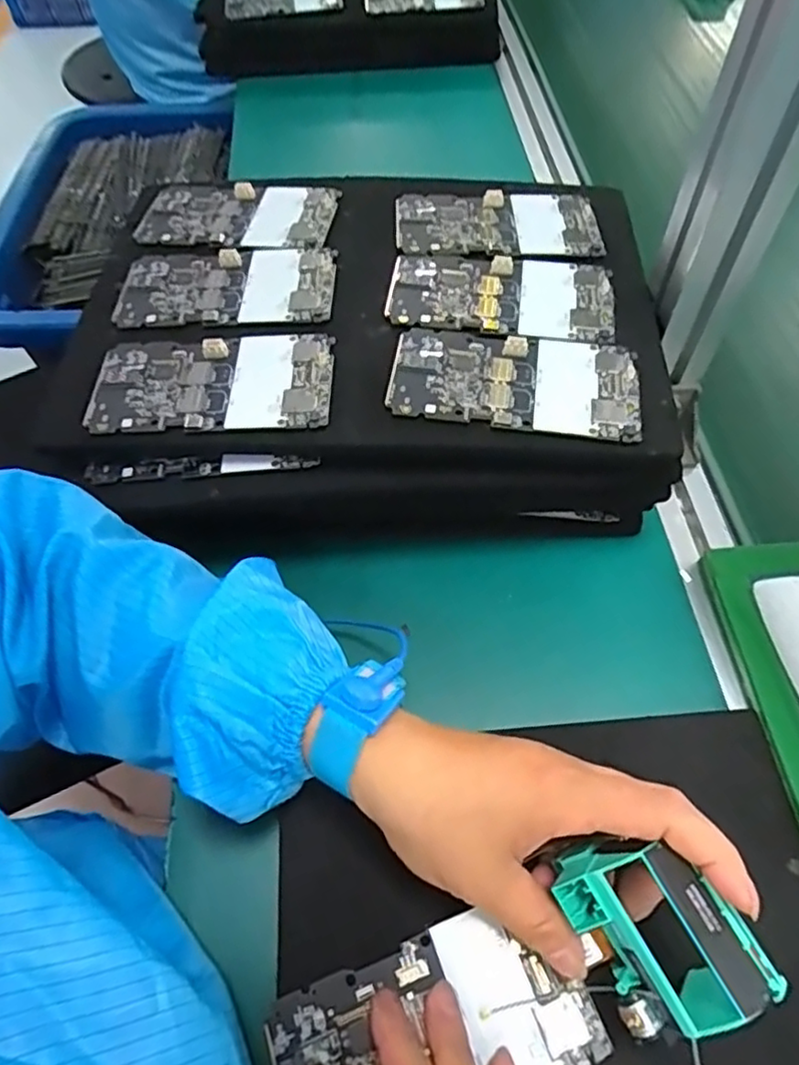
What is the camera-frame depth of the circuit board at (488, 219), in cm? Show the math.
Edges: (394, 219), (598, 226)
Actual size parallel to the image plane ≈ 13.2 cm
Size in the image = √((598 − 394)² + (226 − 219)²) = 204 px
Focal length ≈ 650 px
Depth = focal length × actual size / size in the image = 650 × 13.2 / 204 = 42.1 cm
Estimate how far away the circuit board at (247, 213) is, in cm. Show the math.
Edges: (143, 215), (334, 218)
Actual size parallel to the image plane ≈ 12.8 cm
Size in the image = √((334 − 143)² + (218 − 215)²) = 191 px
Depth = focal length × actual size / size in the image = 650 × 12.8 / 191 = 43.6 cm
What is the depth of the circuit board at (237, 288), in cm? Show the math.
Edges: (120, 291), (335, 285)
Actual size parallel to the image plane ≈ 13.1 cm
Size in the image = √((335 − 120)² + (291 − 285)²) = 215 px
Depth = focal length × actual size / size in the image = 650 × 13.1 / 215 = 39.6 cm
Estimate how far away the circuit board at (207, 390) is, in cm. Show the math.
Edges: (92, 390), (332, 382)
Actual size parallel to the image plane ≈ 13.0 cm
Size in the image = √((332 − 92)² + (390 − 382)²) = 240 px
Depth = focal length × actual size / size in the image = 650 × 13.0 / 240 = 35.2 cm
